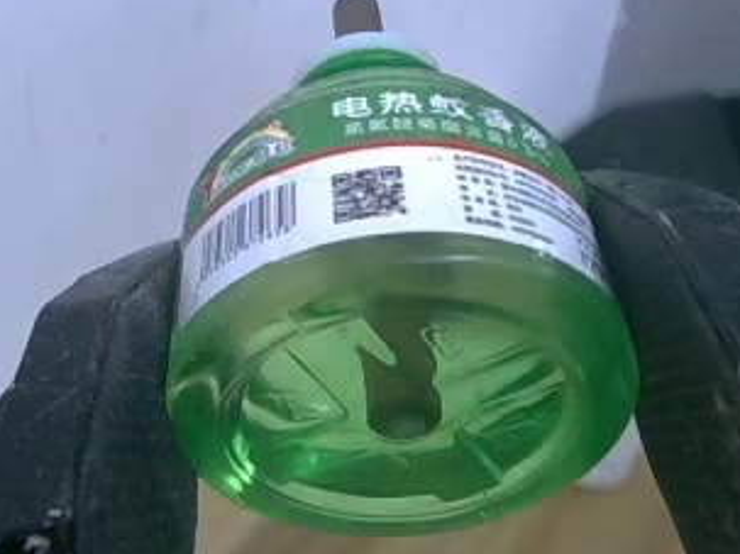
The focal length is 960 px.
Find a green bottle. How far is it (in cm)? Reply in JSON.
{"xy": [401, 355], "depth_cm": 8.5}
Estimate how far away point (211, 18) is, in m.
0.340
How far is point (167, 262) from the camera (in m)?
0.098
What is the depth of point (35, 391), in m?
0.075
